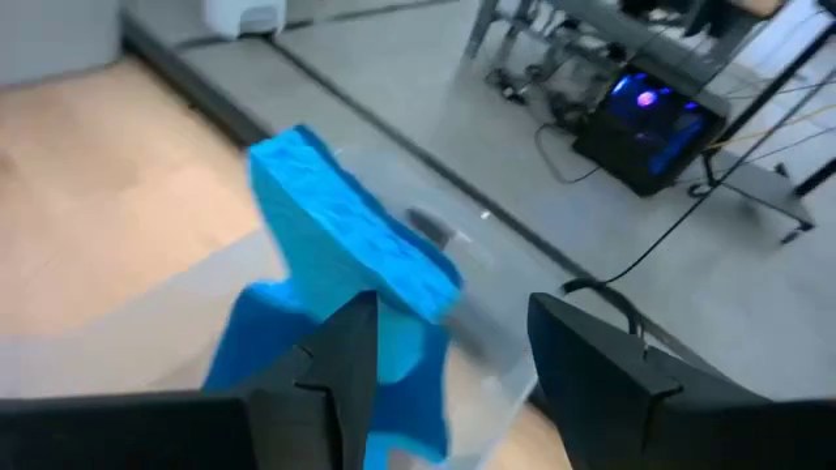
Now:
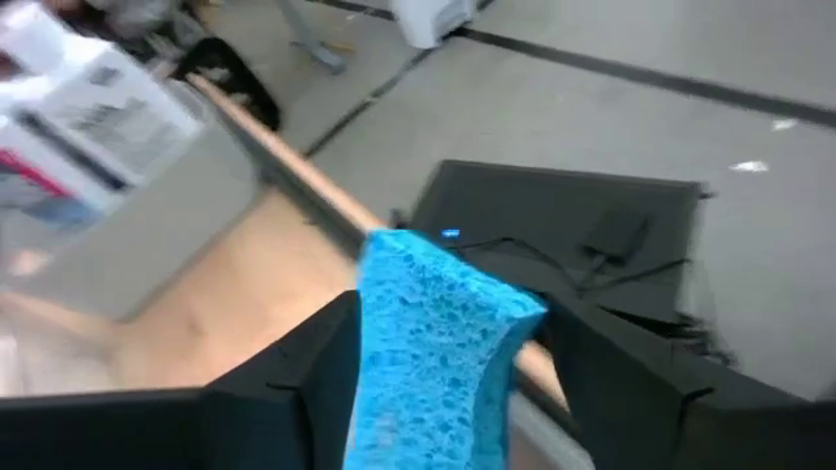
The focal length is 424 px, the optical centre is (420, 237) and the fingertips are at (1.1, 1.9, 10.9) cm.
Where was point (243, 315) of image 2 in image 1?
[94, 166]
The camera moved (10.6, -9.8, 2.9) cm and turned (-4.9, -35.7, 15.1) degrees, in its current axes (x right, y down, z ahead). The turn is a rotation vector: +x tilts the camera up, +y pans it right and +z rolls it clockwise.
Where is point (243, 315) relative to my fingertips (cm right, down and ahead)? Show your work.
Same point in image 1: (94, 166)
Lens distortion: small
Corrected for the turn = (94, 166) rotated by (4.9, 35.7, -15.1) degrees = (393, 186)
Shift in x = 393 − 243 = 150 px
Pixels from centre = 393 − 420 = -27 px
Depth = (focal length × move right − pixels from centre × move ahead) / shift = (424 × 10.6 − (-27) × 2.9) / 150 = (4494.4 − (-78.3)) / 150 = 4572.7 / 150 = 30.5 cm
Right of the camera = (x − centre x) × depth / focal length = (243 − 420) × 30.5 / 424 = -12.7 cm
Down from the camera = (y − centre y) × depth / focal length = (315 − 237) × 30.5 / 424 = 5.6 cm
Offset = (right, down, depth) − fingertips = (-12.7, 5.6, 30.5) − (1.1, 1.9, 10.9) = (-13.8, 3.7, 19.6) cm
Between the fingers? no
